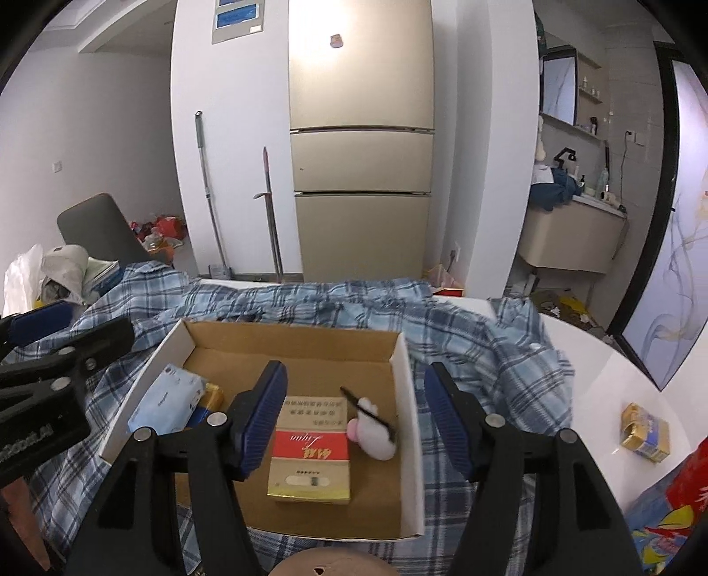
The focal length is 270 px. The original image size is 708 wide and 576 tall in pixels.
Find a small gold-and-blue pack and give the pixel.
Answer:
(643, 432)

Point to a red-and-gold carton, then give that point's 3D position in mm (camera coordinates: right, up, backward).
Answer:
[309, 456], at (-30, -113, -166)

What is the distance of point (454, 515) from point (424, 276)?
148.6 cm

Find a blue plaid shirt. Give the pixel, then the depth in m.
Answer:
[478,337], 0.261 m

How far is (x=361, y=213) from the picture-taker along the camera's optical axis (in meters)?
1.013

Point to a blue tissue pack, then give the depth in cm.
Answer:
[165, 401], 16.6 cm

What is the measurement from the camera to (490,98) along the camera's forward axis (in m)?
0.782

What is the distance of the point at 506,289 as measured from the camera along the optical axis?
5.515 feet

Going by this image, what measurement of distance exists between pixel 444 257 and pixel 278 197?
1057 millimetres

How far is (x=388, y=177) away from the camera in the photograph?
0.929m

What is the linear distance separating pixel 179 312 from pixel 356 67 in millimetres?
926

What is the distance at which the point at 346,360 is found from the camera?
10.68 inches

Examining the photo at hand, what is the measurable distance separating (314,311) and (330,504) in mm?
219

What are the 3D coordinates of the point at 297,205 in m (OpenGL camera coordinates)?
(-0.216, 0.352, -1.005)

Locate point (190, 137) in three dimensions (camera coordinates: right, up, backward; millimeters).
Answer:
(-998, 967, -1234)

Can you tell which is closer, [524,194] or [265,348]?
[265,348]

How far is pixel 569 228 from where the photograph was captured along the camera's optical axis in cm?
100.0

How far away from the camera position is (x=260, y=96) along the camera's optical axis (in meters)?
1.130

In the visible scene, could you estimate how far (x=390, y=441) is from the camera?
0.567 feet

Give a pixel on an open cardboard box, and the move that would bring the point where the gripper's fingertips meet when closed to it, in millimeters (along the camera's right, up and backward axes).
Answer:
(404, 380), offset (41, -33, -84)

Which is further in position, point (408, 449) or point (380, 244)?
point (380, 244)

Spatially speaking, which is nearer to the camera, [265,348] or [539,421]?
[539,421]
